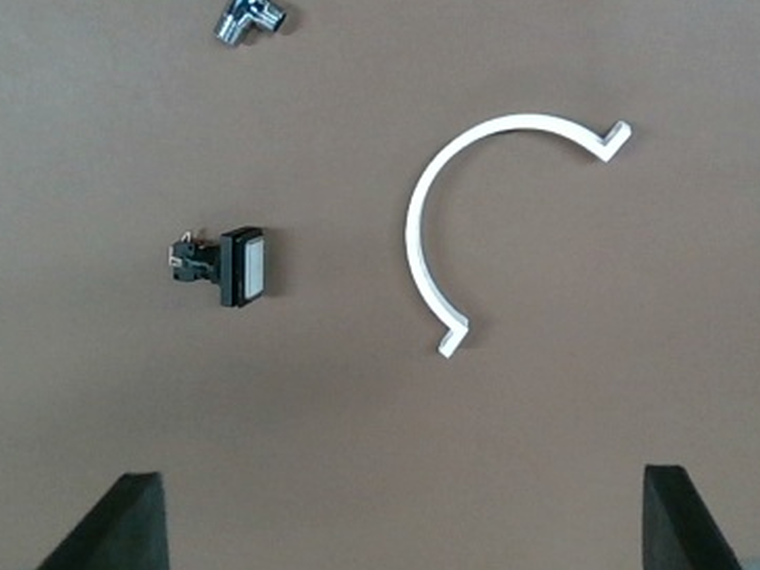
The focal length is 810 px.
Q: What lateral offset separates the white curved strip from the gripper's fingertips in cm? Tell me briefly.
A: Around 10.4 centimetres right.
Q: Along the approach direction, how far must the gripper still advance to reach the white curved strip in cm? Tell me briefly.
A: Still 37.3 centimetres.
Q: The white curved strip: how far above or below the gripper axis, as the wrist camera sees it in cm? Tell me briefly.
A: Target offset 5.0 centimetres up.
